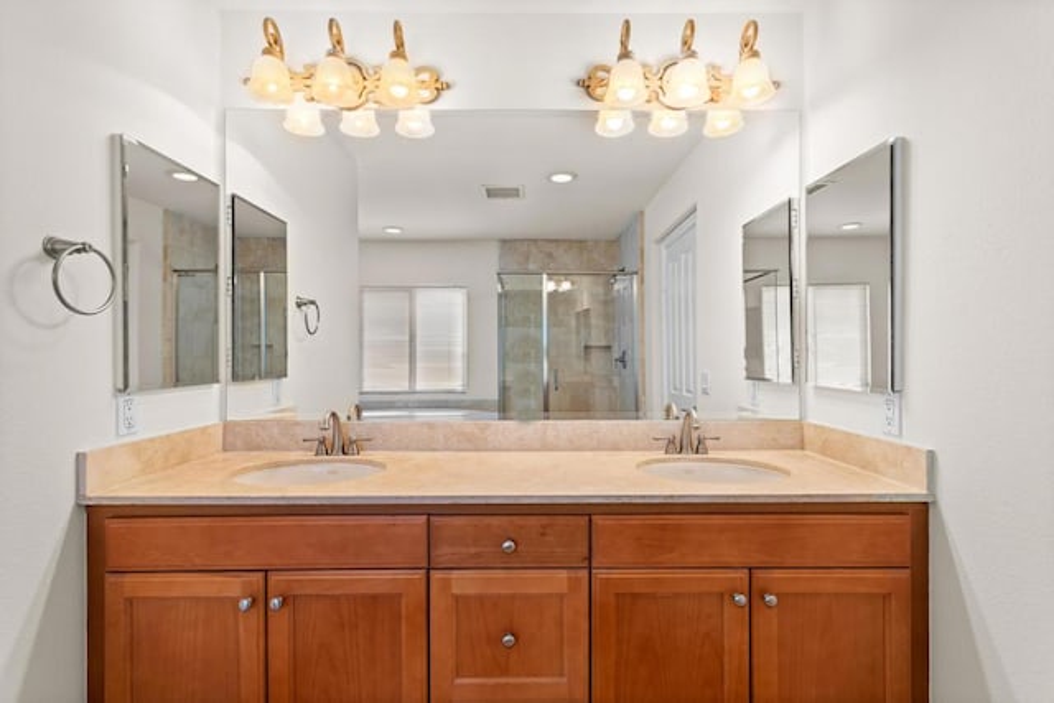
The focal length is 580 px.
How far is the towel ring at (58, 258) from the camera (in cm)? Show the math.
Edges: (80, 241), (80, 315)
Real size ≈ 17.3 cm
Size in pixels = 315 - 241 = 74 px
Distance = focal length × real size / size in pixels = 580 × 17.3 / 74 = 135.6 cm
